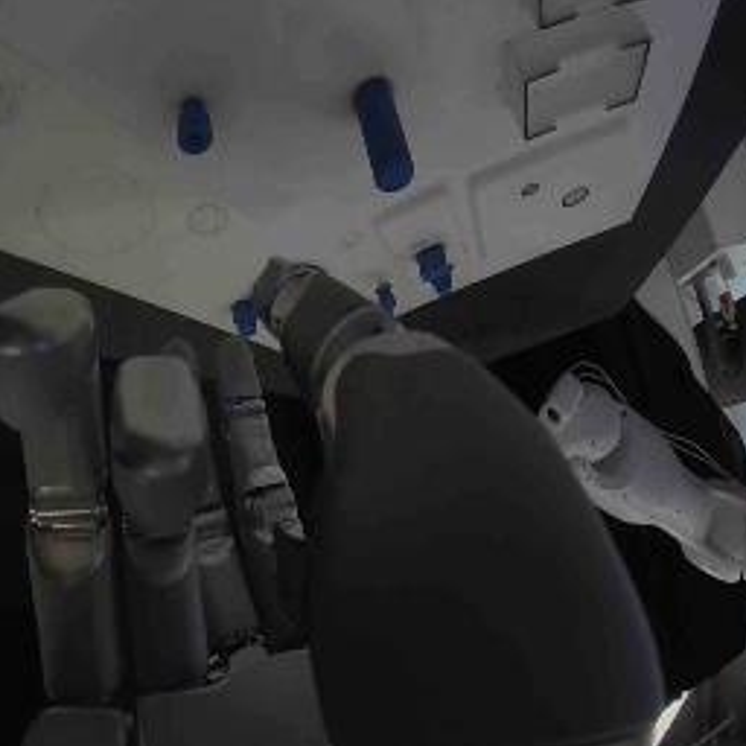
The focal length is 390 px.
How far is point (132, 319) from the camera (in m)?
0.284
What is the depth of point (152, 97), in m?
0.116
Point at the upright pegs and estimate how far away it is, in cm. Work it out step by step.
Location: (371, 135)
Edge pixels: (367, 81), (399, 190)
Size in the image = √((399 - 367)² + (190 - 81)²) = 114 px
Physical size ≈ 4.1 cm
Distance from the camera = focal length × physical size / size in the image = 390 × 4.1 / 114 = 14.0 cm
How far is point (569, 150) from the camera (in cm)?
20.3
